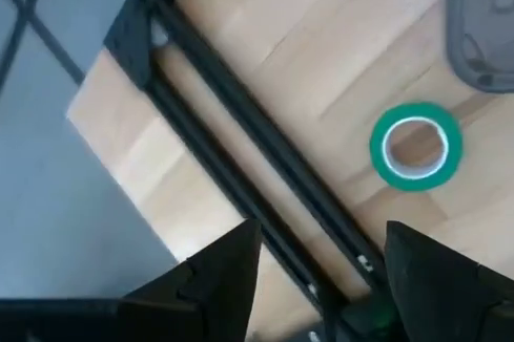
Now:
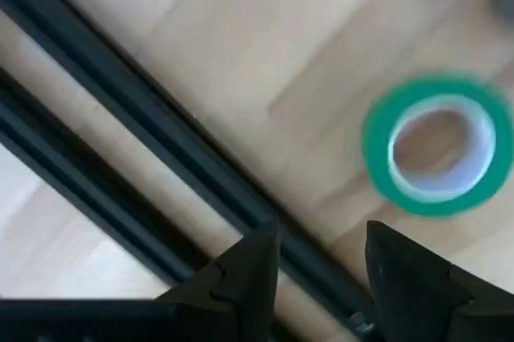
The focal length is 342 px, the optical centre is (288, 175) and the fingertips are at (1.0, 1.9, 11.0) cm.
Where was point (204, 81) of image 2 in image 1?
[282, 97]
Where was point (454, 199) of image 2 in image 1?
[423, 179]
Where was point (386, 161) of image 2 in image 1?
[381, 151]
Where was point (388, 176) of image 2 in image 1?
[383, 161]
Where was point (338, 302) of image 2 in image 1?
[354, 251]
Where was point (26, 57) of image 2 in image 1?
[189, 81]
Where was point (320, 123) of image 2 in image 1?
[348, 127]
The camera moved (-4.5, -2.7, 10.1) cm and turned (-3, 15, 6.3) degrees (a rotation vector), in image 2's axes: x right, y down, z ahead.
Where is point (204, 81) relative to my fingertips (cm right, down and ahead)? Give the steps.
In image 1: (282, 97)
Lens distortion: small
Corrected for the turn = (282, 97) rotated by (3, -15, -6.3) degrees = (179, 80)
Disparity in x = 179 − 204 = -25 px
Pixels from centre = 179 − 288 = -109 px
Depth = (focal length × move right − pixels from centre × move ahead) ÷ disparity = (342 × (-4.5) − (-109) × 10.1) ÷ (-25) = (-1539 − (-1100.9)) ÷ (-25) = -438.1 ÷ (-25) = 17.5 cm
Right of the camera = (x − centre x) × depth ÷ focal length = (204 − 288) × 17.5 ÷ 342 = -4.3 cm
Down from the camera = (y − centre y) × depth ÷ focal length = (81 − 175) × 17.5 ÷ 342 = -4.8 cm
From the fingertips = (right, down, depth) − fingertips = (-4.3, -4.8, 17.5) − (1.0, 1.9, 11.0) = (-5.3, -6.7, 6.5) cm
Between the fingers? no
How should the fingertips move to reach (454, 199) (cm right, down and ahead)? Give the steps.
In image 1: (423, 179)
Lens distortion: small
Corrected for the turn = (423, 179) rotated by (3, -15, -6.3) degrees = (326, 152)
Disparity in x = 326 − 454 = -128 px
Pixels from centre = 326 − 288 = 38 px
Depth = (focal length × move right − pixels from centre × move ahead) ÷ disparity = (342 × (-4.5) − 38 × 10.1) ÷ (-128) = (-1539 − 383.8) ÷ (-128) = -1922.8 ÷ (-128) = 15.0 cm
Right of the camera = (x − centre x) × depth ÷ focal length = (454 − 288) × 15.0 ÷ 342 = 7.3 cm
Down from the camera = (y − centre y) × depth ÷ focal length = (199 − 175) × 15.0 ÷ 342 = 1.1 cm
From the fingertips = (right, down, depth) − fingertips = (7.3, 1.1, 15.0) − (1.0, 1.9, 11.0) = (6.3, -0.8, 4.0) cm
Between the fingers? no
